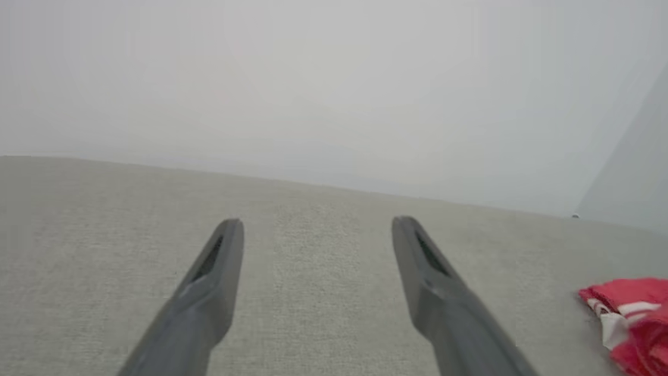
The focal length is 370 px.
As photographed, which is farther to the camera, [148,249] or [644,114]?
[644,114]

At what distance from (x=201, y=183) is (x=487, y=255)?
11.79 inches

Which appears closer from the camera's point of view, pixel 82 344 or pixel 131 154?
pixel 82 344

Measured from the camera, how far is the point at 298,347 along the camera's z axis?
0.237 m

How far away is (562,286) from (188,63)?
1.645 feet

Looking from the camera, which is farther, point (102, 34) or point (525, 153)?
point (525, 153)

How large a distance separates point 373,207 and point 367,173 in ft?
0.751

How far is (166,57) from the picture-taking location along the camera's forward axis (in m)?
0.474

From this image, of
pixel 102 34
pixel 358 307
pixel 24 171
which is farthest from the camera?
pixel 102 34

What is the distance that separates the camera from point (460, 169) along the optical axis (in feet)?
2.182

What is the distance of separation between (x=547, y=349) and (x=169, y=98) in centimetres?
50.9

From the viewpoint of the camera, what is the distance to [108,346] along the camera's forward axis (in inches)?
8.31

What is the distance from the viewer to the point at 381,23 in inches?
19.97

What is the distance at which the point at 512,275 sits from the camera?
343 mm

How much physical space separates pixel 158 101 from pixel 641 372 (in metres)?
0.578

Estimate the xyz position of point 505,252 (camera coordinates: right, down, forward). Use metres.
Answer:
(0.171, 0.064, 0.375)

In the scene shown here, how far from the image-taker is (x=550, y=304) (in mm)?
318

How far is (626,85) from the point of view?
645mm

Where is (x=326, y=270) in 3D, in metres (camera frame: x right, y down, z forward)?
(-0.007, 0.066, 0.301)

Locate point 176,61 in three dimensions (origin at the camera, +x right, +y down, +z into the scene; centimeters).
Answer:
(-21.3, -17.0, 47.9)

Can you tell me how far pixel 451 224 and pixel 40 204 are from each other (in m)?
0.400

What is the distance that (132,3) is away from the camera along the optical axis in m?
0.434

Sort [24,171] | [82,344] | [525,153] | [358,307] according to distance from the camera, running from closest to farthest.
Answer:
[82,344] → [358,307] → [24,171] → [525,153]
